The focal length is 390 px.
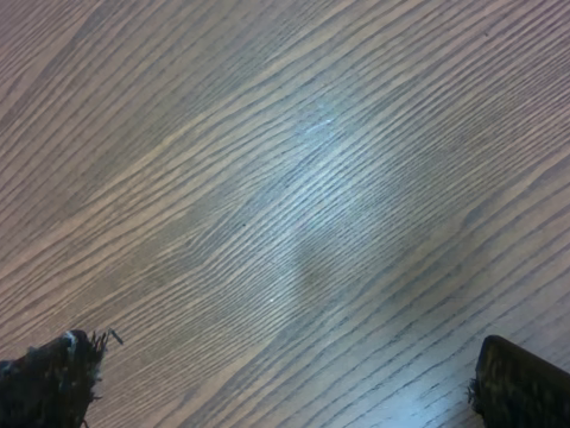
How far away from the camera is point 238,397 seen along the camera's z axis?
27.6 cm

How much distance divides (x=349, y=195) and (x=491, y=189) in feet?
0.295

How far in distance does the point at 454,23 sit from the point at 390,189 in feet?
0.382

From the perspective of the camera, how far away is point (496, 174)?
24.3cm

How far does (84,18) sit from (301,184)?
21.7cm

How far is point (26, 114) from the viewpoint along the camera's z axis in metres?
0.311

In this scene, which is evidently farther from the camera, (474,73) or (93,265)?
(93,265)

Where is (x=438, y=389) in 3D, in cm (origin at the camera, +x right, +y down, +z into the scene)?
(10.1, 11.5, 24.9)

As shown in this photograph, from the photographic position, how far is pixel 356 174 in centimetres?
26.0

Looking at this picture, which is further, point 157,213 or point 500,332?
point 157,213

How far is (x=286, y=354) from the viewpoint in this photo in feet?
0.883

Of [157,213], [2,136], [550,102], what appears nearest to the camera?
[550,102]

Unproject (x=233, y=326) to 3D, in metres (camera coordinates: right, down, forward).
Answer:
(-0.037, 0.080, 0.277)

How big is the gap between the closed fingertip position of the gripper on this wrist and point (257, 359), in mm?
192

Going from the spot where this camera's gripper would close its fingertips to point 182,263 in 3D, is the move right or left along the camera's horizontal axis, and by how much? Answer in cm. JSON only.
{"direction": "left", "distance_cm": 7.7}

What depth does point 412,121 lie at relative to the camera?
0.253 m

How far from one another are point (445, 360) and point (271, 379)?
0.119 metres

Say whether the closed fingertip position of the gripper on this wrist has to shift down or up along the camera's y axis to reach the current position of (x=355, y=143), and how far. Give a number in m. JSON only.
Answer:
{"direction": "up", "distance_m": 0.082}

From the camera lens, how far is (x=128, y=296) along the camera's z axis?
0.961 ft

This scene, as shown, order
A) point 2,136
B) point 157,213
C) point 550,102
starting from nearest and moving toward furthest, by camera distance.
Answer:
point 550,102, point 157,213, point 2,136

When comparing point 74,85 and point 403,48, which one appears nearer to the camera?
point 403,48

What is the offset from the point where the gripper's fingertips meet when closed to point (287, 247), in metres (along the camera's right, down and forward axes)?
(0.001, -0.011, 0.174)

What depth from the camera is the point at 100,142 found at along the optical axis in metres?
0.298

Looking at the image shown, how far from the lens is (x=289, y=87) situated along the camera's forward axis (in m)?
0.269

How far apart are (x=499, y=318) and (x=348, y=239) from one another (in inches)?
4.23

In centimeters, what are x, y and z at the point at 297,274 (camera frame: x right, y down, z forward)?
(0.9, 4.1, 26.8)

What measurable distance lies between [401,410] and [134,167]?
0.840 feet
